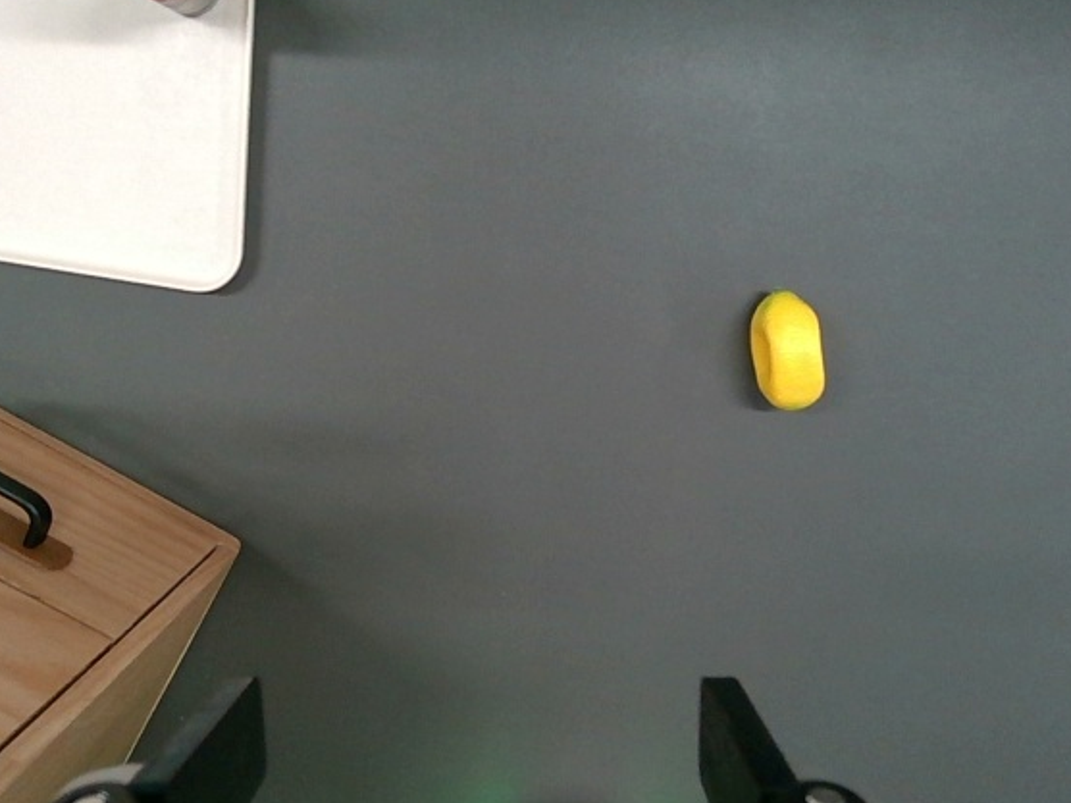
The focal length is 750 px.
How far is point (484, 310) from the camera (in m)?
0.552
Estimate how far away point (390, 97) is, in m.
0.512
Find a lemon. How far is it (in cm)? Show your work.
Position in the image: (786, 345)
Edges: (787, 291), (787, 409)
Span in pixels = 409 - 291 = 118 px
True span ~ 8.2 cm
Depth = focal length * true span / span in pixels = 750 * 8.2 / 118 = 52.1 cm
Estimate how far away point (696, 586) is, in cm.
61.2
